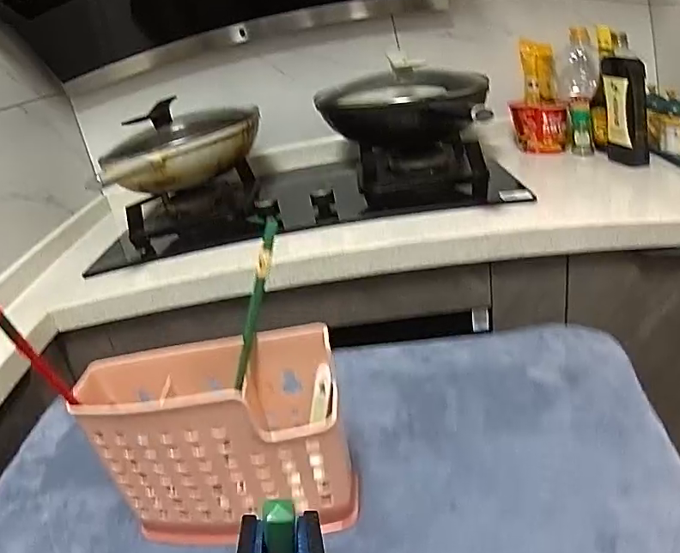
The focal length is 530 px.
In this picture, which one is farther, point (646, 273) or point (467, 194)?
point (467, 194)

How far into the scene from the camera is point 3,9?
847 millimetres

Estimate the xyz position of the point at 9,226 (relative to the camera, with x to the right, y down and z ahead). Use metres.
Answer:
(-0.622, -0.129, 0.885)

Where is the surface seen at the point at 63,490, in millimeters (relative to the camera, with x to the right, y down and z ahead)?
(-280, 207, 453)

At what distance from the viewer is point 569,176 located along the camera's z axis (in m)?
0.903

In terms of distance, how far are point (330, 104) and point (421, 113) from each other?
167 mm

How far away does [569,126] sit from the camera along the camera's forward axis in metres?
1.040

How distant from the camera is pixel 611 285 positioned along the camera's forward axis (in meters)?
0.740

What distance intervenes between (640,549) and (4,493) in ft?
2.008

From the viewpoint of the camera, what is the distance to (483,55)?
1147 mm

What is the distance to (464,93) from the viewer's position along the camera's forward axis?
839mm

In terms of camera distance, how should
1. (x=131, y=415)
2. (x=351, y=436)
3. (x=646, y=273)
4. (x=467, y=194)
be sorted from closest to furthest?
(x=131, y=415) < (x=351, y=436) < (x=646, y=273) < (x=467, y=194)

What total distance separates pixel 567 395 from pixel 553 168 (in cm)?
61.4

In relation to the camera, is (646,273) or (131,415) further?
(646,273)

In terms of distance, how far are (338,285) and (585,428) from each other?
41.2 centimetres

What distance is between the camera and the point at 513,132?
1190 millimetres

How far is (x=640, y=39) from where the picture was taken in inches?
43.00

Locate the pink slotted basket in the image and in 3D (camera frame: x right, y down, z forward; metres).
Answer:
(210, 460), at (-0.088, 0.124, 0.338)
